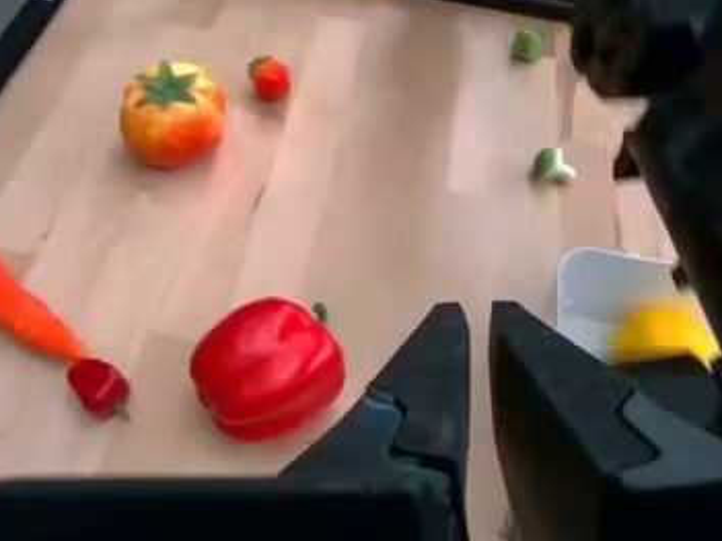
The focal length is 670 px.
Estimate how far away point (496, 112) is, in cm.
61.6
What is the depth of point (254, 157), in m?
0.55
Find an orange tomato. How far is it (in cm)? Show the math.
Pixel: (173, 99)
Opposite edges: (172, 62), (172, 167)
Apparent span = 167 - 62 = 105 px
Real span ≈ 7.9 cm
Depth = focal length * real span / apparent span = 670 * 7.9 / 105 = 50.4 cm
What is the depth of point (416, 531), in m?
0.04
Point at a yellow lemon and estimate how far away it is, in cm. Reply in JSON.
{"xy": [663, 334], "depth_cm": 43.9}
